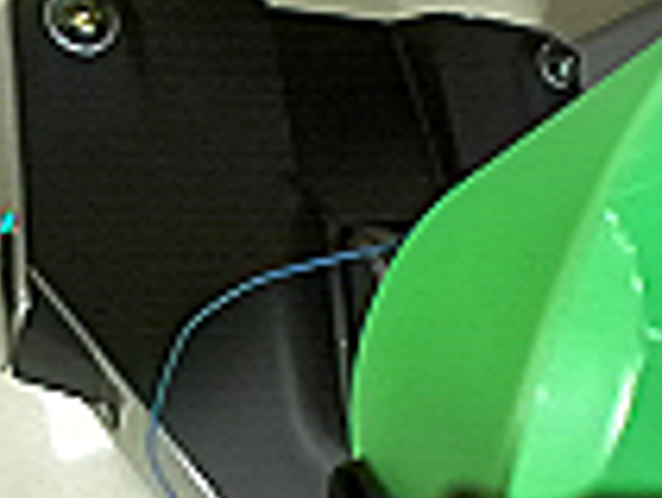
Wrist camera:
### The point at 59,419 is how far from the camera (cm)? Roughly is fine.
That's 67 centimeters.

### What's nearer the camera in this picture, the point at 564,431 or the point at 236,324?
Going with the point at 564,431.

### How much distance separates the camera from the point at 22,129 (cm)? Roughly is fine.
It's about 40 centimeters away.

### Which is further off, the point at 160,293 or the point at 608,482?
Probably the point at 160,293.

### what's the real distance the point at 608,482 to the point at 160,293
Measure in cm. Roughly is fine.
Looks like 31 centimeters.

### Give me the depth of the point at 595,135. Measure in cm. Roughly is fine.
About 11 centimeters.

### What distance separates the point at 595,135 from the point at 236,324 (cm)? Roughly is fine.
I'd say 35 centimeters.

